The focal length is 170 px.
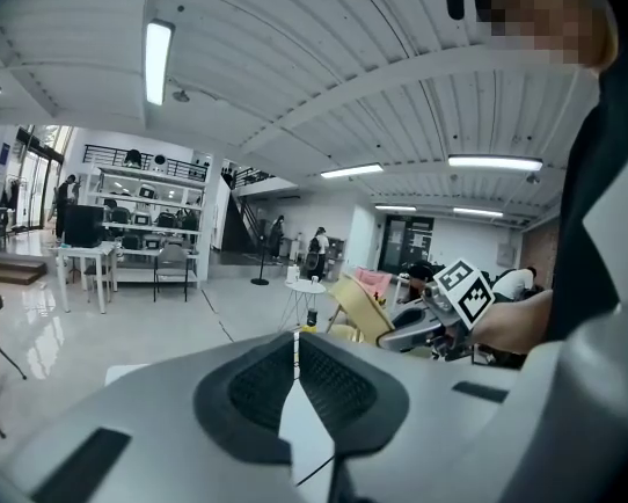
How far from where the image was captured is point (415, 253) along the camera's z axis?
490.6 centimetres

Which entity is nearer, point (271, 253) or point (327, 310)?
point (327, 310)

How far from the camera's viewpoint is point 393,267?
509.0 cm

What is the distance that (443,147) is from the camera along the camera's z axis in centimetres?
207.2

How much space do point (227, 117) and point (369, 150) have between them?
92.57 inches

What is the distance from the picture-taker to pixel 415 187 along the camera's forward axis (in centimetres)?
389.3

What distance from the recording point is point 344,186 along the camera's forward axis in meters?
4.578

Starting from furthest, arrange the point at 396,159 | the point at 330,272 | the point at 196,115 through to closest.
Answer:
the point at 330,272 > the point at 396,159 > the point at 196,115

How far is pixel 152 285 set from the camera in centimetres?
219.5

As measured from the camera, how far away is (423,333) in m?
0.232

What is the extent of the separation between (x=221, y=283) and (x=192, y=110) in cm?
308.2

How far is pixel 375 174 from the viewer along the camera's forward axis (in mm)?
3644

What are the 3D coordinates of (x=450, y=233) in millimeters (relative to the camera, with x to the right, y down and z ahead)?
(4044, -508, 4586)

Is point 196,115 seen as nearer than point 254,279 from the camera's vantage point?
Yes

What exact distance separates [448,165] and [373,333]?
3.419 meters

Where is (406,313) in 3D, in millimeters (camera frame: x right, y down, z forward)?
(164, 109, 288)

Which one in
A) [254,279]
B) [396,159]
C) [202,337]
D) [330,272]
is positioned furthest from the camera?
[330,272]

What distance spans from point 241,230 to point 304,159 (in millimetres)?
3067

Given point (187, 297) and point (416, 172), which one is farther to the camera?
point (416, 172)

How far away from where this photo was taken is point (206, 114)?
193.4cm

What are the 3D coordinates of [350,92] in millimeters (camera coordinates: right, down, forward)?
(410, -1590, 1390)

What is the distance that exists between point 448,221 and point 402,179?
2377 mm

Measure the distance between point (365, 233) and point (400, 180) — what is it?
1862 millimetres
